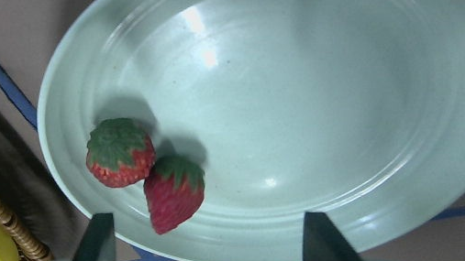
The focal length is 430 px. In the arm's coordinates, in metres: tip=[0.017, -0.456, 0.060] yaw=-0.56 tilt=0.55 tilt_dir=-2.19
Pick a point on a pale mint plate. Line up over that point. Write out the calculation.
Pale mint plate: pixel (288, 56)
Spot straight below the gripper: (209, 122)
Error right in the image ~ 0.030 m
Error up in the image ~ 0.038 m
Image right, in the arm's axes = (cos(yaw), sin(yaw)) = (cos(-0.56), sin(-0.56)) = (0.847, -0.531)
Image up, in the arm's axes = (-sin(yaw), cos(yaw)) = (0.531, 0.847)
Move = error right * image right + error up * image up = 0.030 * (0.847, -0.531) + 0.038 * (0.531, 0.847) = (0.046, 0.016) m
New position = tip + move = (0.017, -0.456) + (0.046, 0.016) = (0.063, -0.440) m
Distance to move = sqrt(0.046**2 + 0.016**2) = 0.049 m
Lined up before moving (within 0.02 m)? 0.049 >= 0.02, so no
